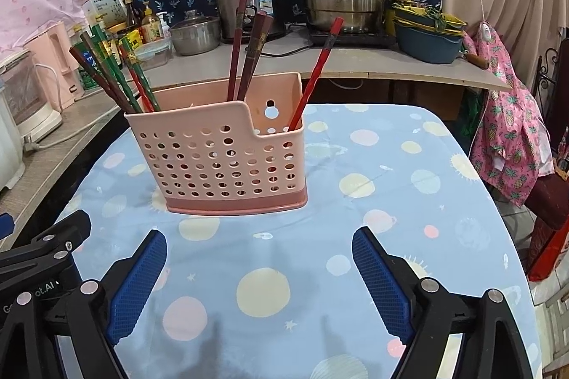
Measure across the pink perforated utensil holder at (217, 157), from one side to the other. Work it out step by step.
Physical span ≈ 15.8 cm
Edges: (212, 81), (223, 215)
Apparent span = √((223 - 212)² + (215 - 81)²) = 134 px
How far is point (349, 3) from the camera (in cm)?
62.2
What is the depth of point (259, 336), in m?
0.20
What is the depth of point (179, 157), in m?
0.27
